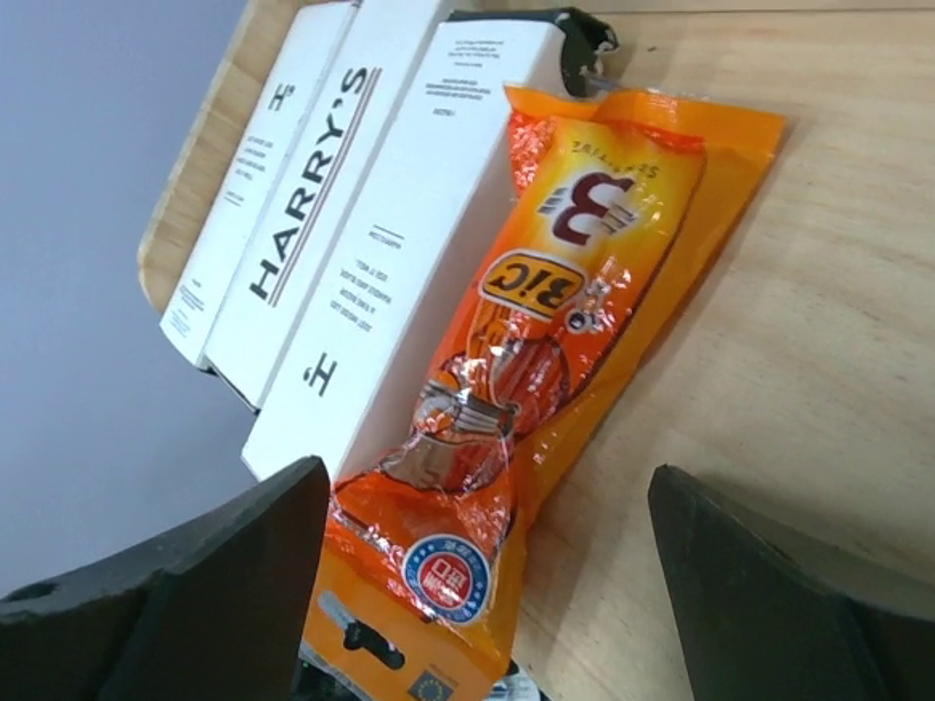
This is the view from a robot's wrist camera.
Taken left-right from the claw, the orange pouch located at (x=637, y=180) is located 3.7cm right.
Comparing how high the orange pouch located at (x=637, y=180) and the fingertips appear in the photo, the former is higher.
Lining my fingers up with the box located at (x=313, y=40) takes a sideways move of 7.2cm left.
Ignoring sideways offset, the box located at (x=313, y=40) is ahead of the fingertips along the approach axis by 20.5cm.
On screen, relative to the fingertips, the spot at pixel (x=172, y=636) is lower.
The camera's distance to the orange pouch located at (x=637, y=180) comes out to 14.8cm.
